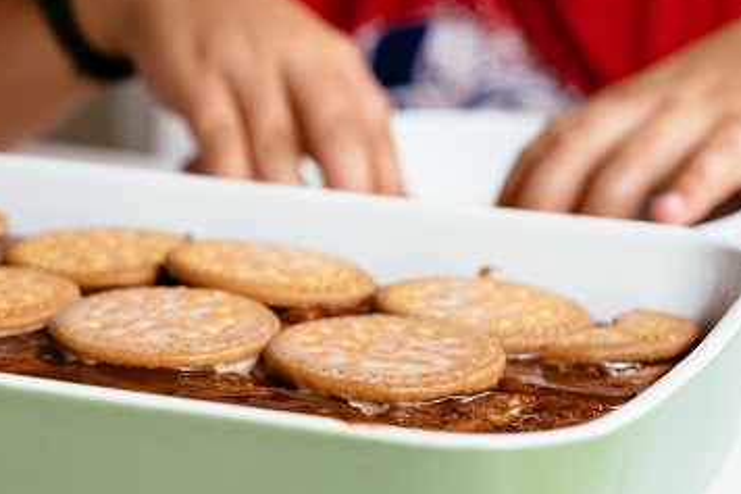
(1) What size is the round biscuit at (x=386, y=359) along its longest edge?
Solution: It comes to about 6.4 centimeters.
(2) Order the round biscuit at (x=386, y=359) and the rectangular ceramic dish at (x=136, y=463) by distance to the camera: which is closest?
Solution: the rectangular ceramic dish
